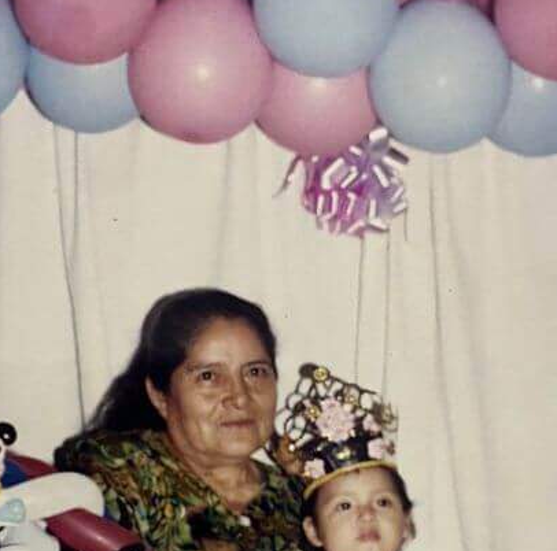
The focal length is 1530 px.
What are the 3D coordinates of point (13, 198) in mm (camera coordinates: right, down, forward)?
(-550, -160, 3197)

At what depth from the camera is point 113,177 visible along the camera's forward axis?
3.25 meters

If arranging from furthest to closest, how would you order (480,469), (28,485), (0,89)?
(480,469), (0,89), (28,485)

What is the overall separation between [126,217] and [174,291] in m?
0.19

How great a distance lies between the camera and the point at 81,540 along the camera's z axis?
7.23 feet

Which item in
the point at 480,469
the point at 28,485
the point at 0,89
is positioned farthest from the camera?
the point at 480,469

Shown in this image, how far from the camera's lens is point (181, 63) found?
8.27 ft

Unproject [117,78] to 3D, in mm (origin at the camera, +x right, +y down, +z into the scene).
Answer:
(-277, -337, 2658)

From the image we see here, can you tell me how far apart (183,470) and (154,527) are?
0.15 meters

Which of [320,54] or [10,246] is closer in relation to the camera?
[320,54]

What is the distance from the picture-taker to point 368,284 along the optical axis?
3.22m

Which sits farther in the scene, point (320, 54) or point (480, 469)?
point (480, 469)

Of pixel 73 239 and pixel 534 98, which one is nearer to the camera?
pixel 534 98

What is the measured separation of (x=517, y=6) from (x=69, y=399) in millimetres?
1248

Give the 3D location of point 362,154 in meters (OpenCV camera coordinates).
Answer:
(0.16, -0.23, 2.97)

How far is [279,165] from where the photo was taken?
328cm

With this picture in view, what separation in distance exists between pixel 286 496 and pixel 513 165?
0.86 m

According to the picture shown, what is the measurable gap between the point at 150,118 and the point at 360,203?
0.58 meters

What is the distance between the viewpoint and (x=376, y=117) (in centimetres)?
268

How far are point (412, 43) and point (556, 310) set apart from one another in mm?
900

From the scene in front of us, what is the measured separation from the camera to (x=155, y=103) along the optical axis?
2.57 m

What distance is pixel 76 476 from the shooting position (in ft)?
7.36

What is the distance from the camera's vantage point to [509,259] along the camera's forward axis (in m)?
3.23
